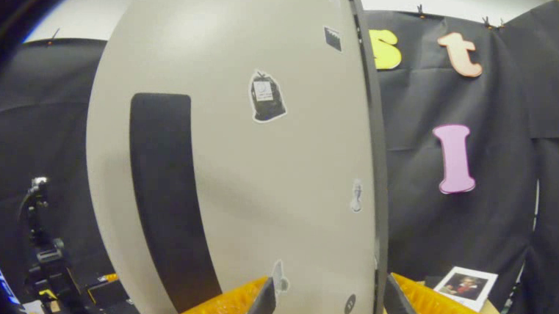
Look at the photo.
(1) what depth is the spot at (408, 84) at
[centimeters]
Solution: 74.4 cm
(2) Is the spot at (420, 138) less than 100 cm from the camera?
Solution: yep
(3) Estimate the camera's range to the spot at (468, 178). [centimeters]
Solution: 62.7 cm
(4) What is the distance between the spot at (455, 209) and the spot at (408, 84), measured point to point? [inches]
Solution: 21.8 in
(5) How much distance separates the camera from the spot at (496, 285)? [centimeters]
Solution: 51.8 cm
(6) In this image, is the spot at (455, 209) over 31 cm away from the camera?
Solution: yep
